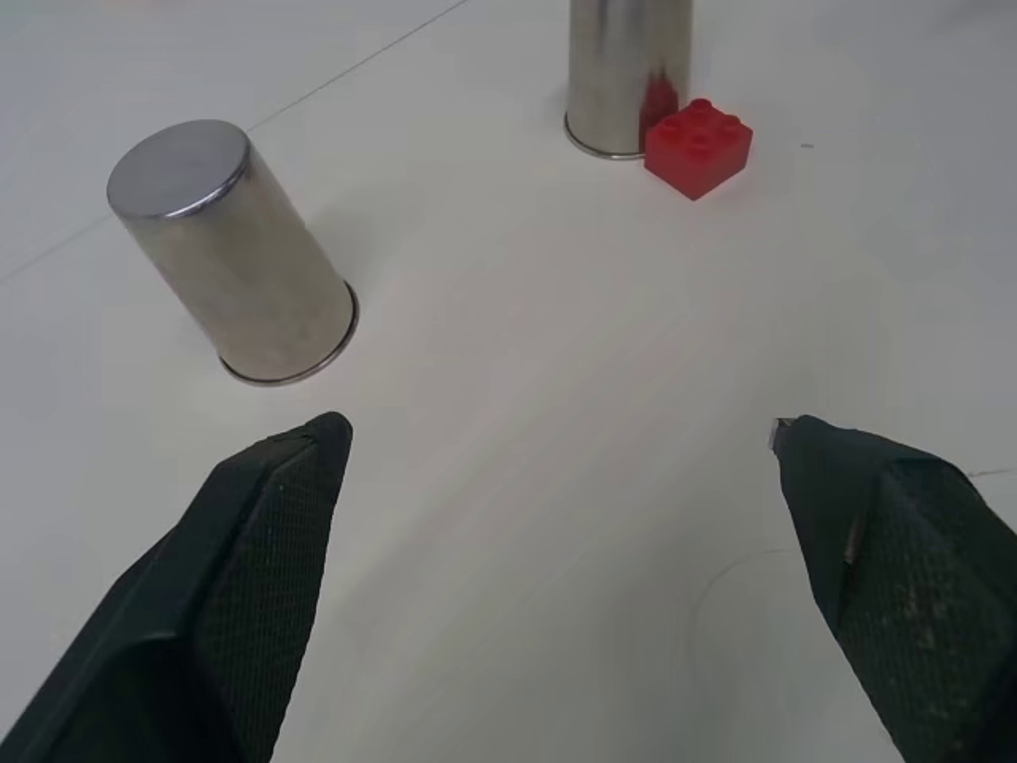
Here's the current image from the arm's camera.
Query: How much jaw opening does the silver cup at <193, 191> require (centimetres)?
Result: The real-world width of the silver cup at <193, 191> is close to 4.7 centimetres.
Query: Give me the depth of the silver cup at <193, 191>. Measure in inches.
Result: Measured from the camera, the silver cup at <193, 191> is 7.3 inches away.
